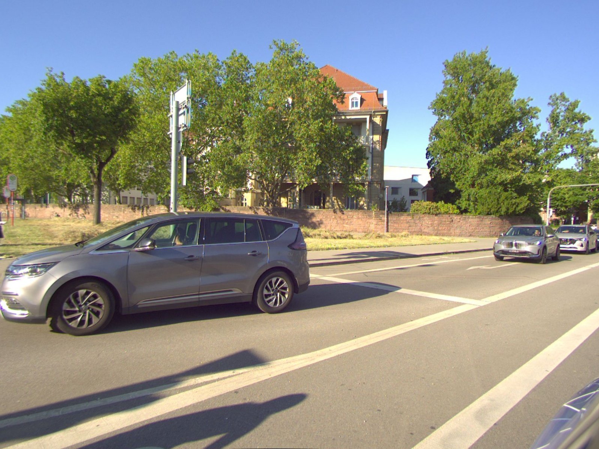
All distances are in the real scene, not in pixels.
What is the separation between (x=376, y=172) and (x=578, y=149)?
68.8 feet

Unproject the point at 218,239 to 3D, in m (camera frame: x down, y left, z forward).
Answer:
(0.23, 1.27, 5.77)

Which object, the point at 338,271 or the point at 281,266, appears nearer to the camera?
the point at 281,266

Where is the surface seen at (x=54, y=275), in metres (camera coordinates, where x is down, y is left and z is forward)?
(0.63, 3.14, 4.58)

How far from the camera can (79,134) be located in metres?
22.2

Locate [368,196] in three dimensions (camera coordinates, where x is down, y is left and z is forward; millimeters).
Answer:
(-3614, -9254, 50417)

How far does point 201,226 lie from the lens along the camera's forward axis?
229 inches

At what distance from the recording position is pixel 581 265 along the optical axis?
1478 centimetres

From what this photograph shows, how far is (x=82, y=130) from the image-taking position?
2254cm

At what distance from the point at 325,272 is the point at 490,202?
35306mm

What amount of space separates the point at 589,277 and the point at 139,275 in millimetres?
12449

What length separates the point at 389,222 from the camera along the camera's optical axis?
38.0m

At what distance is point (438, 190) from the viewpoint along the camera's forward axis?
69780 millimetres

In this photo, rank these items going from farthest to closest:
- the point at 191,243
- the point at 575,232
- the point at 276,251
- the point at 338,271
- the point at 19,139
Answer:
the point at 19,139
the point at 575,232
the point at 338,271
the point at 276,251
the point at 191,243

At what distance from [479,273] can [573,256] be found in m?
10.5

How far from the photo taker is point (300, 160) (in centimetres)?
3476

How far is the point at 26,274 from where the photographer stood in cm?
464

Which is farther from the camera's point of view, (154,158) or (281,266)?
(154,158)

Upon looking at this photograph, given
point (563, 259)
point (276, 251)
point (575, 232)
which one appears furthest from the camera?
point (575, 232)

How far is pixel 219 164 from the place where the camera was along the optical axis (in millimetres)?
42311

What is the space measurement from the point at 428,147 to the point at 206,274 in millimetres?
64767

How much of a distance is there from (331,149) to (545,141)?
23.9 metres

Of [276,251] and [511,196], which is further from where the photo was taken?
[511,196]
